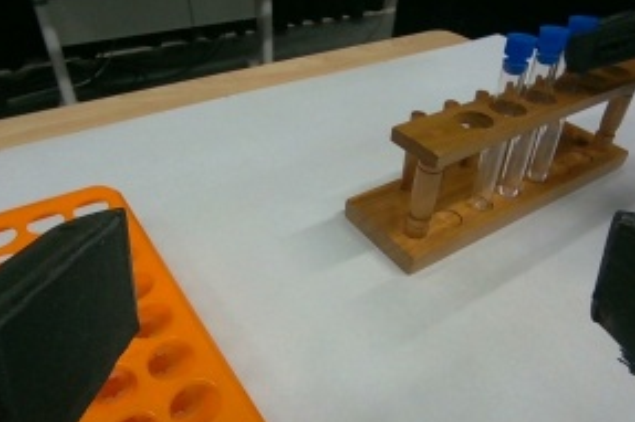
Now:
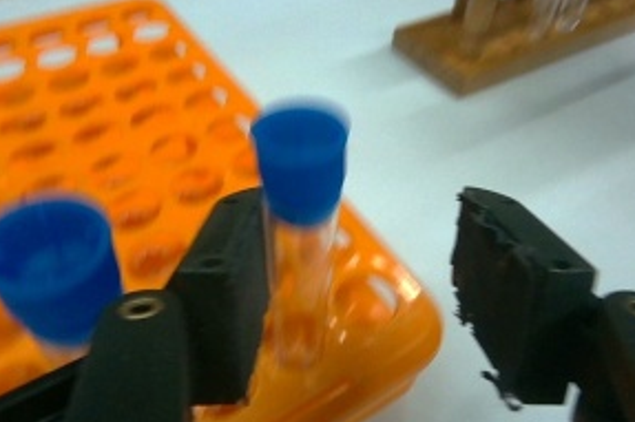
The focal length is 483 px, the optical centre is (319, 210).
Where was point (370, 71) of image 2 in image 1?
[324, 243]
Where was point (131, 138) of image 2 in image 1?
hidden
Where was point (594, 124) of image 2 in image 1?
[541, 299]
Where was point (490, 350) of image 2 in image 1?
on the gripper
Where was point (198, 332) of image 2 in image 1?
on the gripper
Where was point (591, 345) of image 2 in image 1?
on the gripper
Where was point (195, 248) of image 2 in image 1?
on the gripper
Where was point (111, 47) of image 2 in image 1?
hidden
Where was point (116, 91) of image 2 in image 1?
hidden
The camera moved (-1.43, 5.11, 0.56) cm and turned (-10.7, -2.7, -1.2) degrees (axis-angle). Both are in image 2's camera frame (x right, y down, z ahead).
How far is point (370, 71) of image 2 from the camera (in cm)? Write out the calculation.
Match in image 1: (324, 243)
Lens distortion: small
With the camera's turn undone = (324, 243) rotated by (10.7, 2.7, 1.2) degrees = (347, 153)
Disparity in y = 153 − 71 = 82 px
Pixels from centre = 153 − 210 = -57 px
Depth = (focal length × move down − pixels from centre × move ahead) ÷ disparity = (483 × 5.11 − (-57) × 0.56) ÷ 82 = (2468.13 − (-31.92)) ÷ 82 = 2500.05 ÷ 82 = 30.5 cm
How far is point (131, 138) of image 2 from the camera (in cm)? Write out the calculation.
Match in image 1: hidden, so can't triangulate
Depth by eye ≈ 18.2 cm
